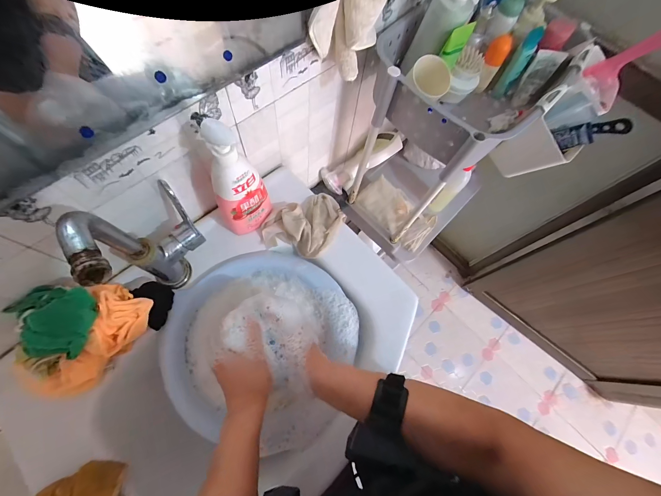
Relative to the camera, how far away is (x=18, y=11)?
55.8 cm

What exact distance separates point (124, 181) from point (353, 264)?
0.364m

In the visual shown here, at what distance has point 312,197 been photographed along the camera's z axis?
0.544m

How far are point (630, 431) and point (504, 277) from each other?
0.833 m

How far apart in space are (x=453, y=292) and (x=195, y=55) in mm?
1352

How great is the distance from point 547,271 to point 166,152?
1.285 meters

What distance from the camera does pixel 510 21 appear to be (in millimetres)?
523

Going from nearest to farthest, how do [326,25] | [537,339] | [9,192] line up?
[9,192] → [326,25] → [537,339]

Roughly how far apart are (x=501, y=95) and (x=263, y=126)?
1.694 feet

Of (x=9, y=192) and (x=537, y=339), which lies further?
(x=537, y=339)

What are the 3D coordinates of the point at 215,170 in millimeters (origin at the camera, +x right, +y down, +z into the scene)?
(-155, -104, 376)

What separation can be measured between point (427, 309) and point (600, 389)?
2.591ft

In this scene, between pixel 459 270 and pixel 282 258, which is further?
pixel 459 270

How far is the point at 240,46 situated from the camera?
1.104 feet

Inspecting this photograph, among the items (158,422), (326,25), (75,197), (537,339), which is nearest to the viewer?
(75,197)

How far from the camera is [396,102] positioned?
1.622 ft

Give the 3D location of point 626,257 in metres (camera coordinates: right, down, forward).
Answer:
(0.823, 0.026, 0.774)

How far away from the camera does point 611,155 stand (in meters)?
0.710

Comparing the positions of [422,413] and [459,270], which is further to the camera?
[459,270]

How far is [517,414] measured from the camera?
114.6cm

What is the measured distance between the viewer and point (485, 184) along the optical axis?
1.124 m

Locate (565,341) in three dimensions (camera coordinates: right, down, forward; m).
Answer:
(1.005, 0.398, 1.189)

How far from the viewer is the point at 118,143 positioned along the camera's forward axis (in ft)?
1.031
